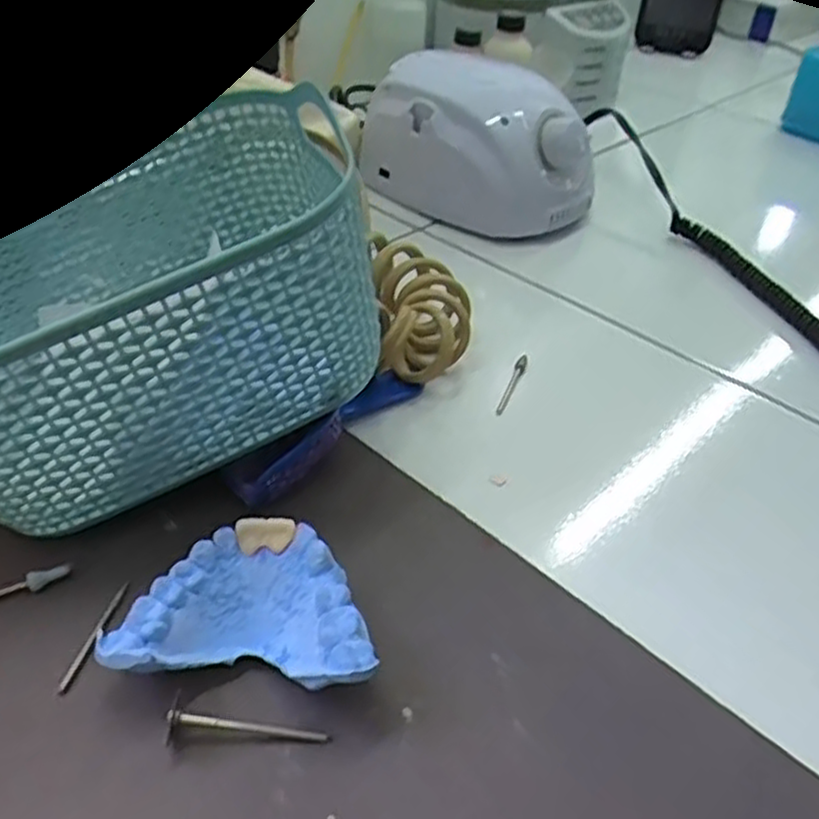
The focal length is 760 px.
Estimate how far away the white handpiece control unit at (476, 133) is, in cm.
48.5
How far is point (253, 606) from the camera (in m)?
0.216
